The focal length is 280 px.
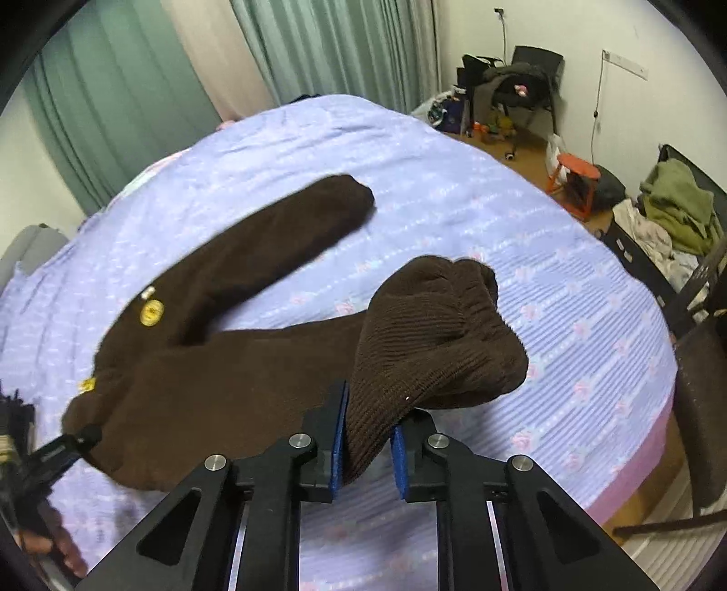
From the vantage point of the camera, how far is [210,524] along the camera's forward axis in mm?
42

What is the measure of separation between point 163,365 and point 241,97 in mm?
2077

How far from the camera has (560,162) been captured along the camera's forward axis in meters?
0.964

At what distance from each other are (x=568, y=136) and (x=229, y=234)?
2.084 metres

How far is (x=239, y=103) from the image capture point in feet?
4.705

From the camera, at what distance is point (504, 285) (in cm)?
29.9

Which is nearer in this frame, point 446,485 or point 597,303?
point 446,485

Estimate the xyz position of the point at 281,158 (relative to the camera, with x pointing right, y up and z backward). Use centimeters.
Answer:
(-20.8, 37.0, -58.1)

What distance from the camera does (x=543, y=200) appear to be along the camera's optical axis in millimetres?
405

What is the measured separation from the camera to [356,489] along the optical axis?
202mm

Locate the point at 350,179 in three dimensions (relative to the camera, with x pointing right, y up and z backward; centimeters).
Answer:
(-2.7, 20.4, -39.8)

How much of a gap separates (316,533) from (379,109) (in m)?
1.080

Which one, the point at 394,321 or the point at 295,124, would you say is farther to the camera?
the point at 295,124

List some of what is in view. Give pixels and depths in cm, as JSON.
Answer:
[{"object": "orange stool", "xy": [578, 166], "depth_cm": 94.4}, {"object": "pants", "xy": [218, 364], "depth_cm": 24.0}]

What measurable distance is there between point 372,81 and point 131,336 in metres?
2.289

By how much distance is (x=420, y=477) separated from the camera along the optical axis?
0.066 m

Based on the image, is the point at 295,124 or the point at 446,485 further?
the point at 295,124

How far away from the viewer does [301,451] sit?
71 millimetres
